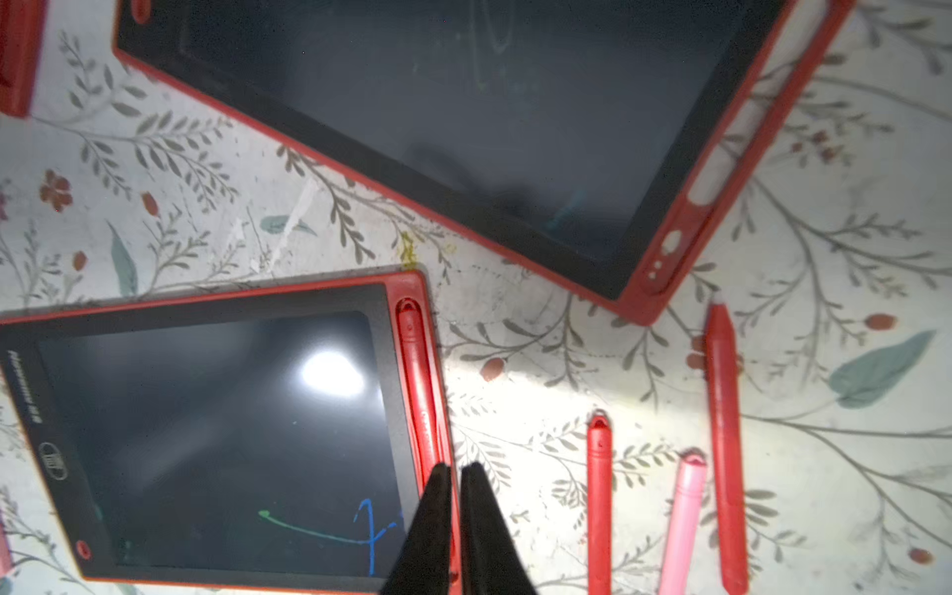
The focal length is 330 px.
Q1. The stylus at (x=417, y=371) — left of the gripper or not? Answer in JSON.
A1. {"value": true}

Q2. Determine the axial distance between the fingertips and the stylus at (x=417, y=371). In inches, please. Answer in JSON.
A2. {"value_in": 1.7}

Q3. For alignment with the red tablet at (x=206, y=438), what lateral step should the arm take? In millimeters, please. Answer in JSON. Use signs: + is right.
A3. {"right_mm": -120}

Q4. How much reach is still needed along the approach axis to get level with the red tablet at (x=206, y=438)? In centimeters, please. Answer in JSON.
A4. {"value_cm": 4.7}

